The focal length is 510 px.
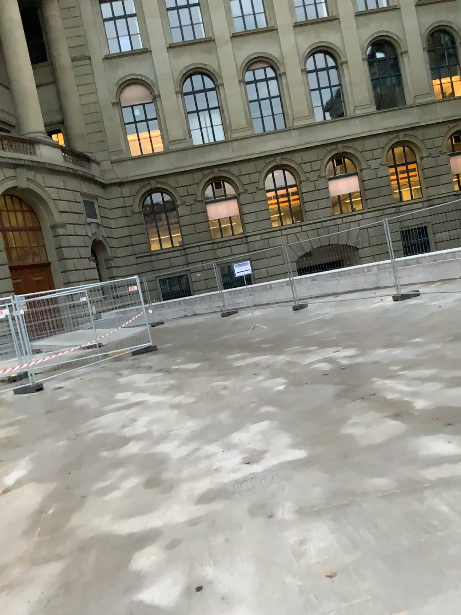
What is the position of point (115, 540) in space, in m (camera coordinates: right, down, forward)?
(-0.68, 1.43, 3.05)

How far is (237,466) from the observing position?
12.7ft

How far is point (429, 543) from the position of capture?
2.38 m

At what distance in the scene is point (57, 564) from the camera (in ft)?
9.57

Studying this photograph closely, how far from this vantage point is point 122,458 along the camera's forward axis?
15.0ft

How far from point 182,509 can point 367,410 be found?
6.63ft

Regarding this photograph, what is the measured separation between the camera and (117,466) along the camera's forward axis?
4402 mm

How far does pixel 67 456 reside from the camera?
4.97 metres

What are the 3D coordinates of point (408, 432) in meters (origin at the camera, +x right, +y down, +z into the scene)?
(1.34, 0.98, 3.81)

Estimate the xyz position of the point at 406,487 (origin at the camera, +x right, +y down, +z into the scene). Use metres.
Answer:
(1.02, 1.08, 2.95)

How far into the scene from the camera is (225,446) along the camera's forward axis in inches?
172

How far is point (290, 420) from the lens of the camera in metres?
4.75

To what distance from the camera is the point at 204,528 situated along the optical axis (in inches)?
116

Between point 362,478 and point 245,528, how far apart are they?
0.84 metres

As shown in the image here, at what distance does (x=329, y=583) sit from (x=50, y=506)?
240 centimetres
